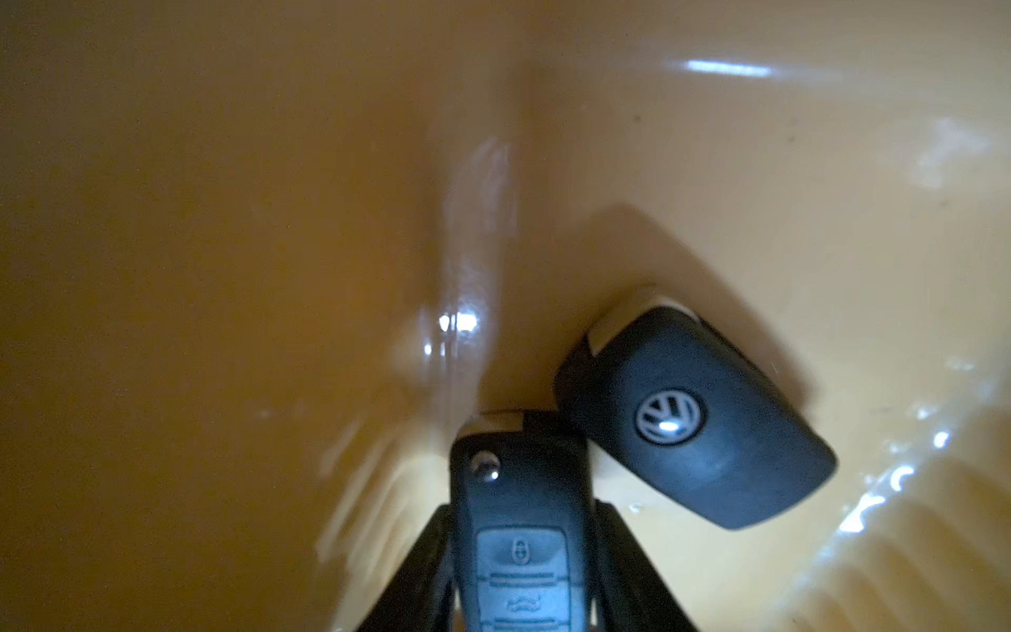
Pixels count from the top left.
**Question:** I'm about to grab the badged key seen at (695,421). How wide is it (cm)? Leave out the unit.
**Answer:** 3.4

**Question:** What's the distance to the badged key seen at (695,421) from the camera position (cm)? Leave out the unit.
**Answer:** 7.8

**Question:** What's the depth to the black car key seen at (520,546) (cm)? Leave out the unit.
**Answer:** 7.8

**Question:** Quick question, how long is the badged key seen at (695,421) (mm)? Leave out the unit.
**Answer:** 61

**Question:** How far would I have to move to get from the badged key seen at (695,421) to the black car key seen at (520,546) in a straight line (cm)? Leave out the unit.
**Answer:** 4.6

